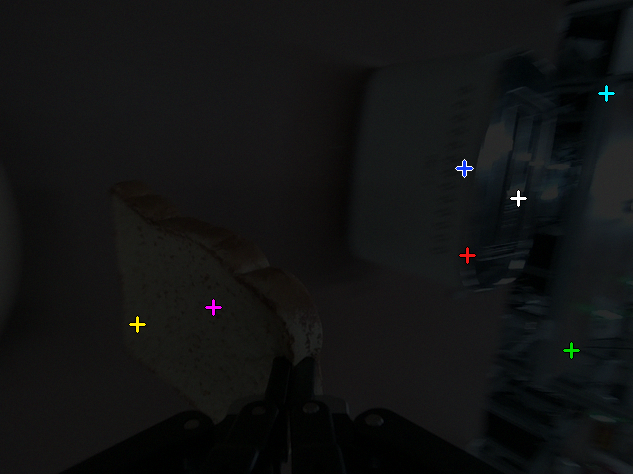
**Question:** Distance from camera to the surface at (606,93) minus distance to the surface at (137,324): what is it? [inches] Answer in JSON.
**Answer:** {"answer_in": 41.2}

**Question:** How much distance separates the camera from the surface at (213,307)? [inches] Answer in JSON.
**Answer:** {"answer_in": 6.7}

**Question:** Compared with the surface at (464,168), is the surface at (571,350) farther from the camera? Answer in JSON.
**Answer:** {"answer": true}

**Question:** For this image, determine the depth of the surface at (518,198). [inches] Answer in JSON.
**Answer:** {"answer_in": 16.0}

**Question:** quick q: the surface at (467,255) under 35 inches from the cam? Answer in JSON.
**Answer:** {"answer": true}

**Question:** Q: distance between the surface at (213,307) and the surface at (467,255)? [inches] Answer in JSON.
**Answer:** {"answer_in": 10.8}

